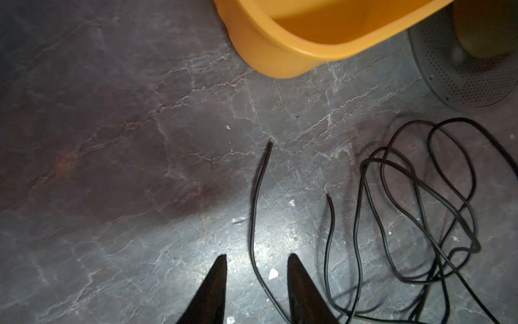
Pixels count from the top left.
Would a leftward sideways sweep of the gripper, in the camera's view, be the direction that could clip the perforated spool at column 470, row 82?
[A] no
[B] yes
[A] no
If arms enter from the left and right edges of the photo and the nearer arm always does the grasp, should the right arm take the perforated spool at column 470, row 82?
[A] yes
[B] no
[A] yes
